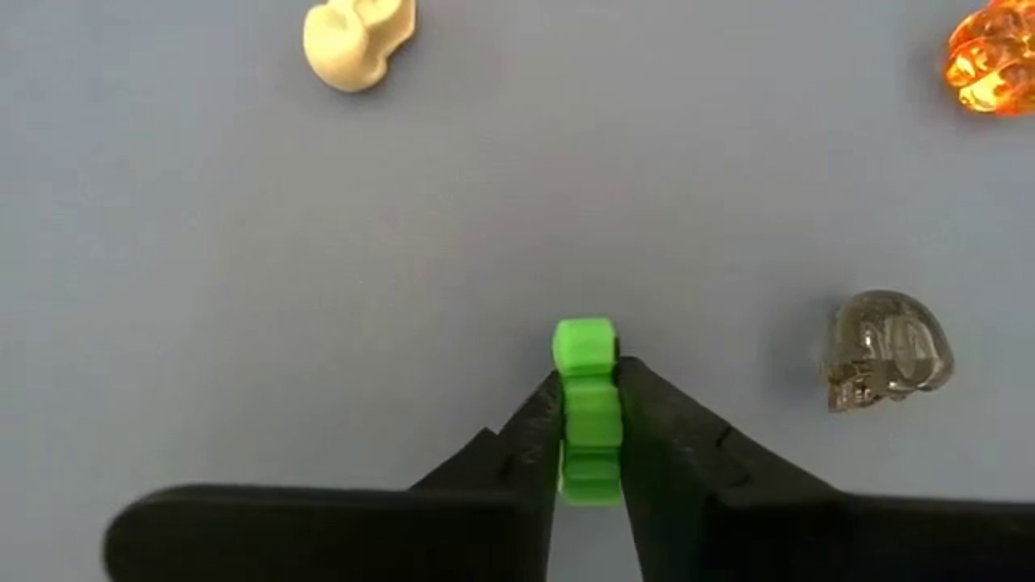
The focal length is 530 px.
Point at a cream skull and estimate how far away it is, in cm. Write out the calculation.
Location: (359, 41)
Edges: (303, 46), (401, 46)
Apparent span = 401 - 303 = 98 px
Physical span ≈ 1.8 cm
Depth = focal length * physical span / apparent span = 530 * 1.8 / 98 = 9.7 cm
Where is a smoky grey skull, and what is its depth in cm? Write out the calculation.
Location: (885, 346)
Edges: (873, 292), (894, 399)
Apparent span = sqrt((894 - 873)^2 + (399 - 292)^2) = 109 px
Physical span ≈ 2.1 cm
Depth = focal length * physical span / apparent span = 530 * 2.1 / 109 = 10.2 cm
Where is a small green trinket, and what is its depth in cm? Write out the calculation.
Location: (586, 406)
Edges: (583, 319), (594, 505)
Apparent span = sqrt((594 - 583)^2 + (505 - 319)^2) = 186 px
Physical span ≈ 3.3 cm
Depth = focal length * physical span / apparent span = 530 * 3.3 / 186 = 9.4 cm
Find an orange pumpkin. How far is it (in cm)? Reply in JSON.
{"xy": [995, 57], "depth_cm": 10.1}
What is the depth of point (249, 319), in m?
0.105
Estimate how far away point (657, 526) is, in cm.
7.6
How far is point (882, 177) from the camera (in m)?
0.104
